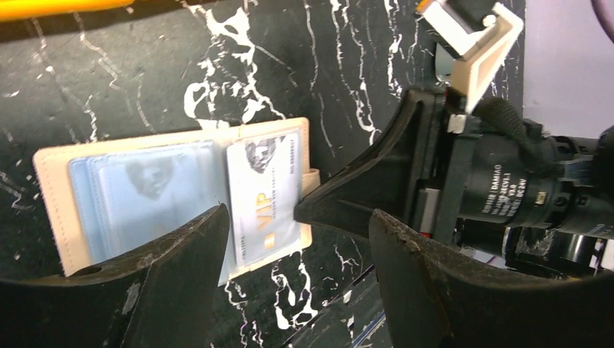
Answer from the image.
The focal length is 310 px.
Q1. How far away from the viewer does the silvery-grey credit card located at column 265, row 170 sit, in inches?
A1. It's roughly 8.3 in from the lens.

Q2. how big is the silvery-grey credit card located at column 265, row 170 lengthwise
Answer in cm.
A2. around 8.4 cm

